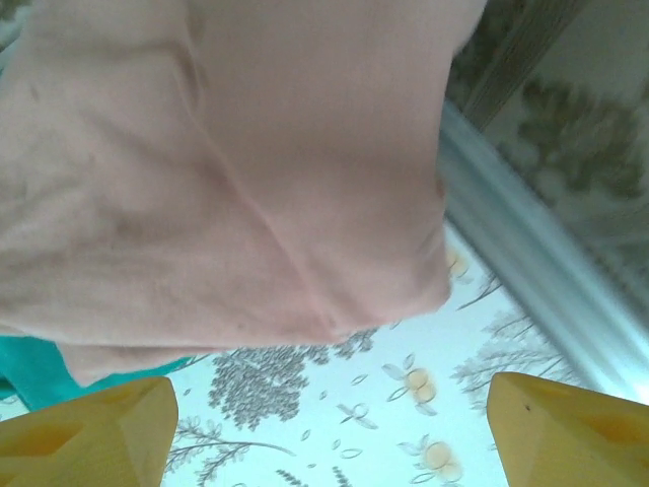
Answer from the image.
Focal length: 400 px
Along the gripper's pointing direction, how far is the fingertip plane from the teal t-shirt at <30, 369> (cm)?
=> 7.3
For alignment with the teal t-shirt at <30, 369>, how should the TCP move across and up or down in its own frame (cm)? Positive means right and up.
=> [-14.0, -5.9]
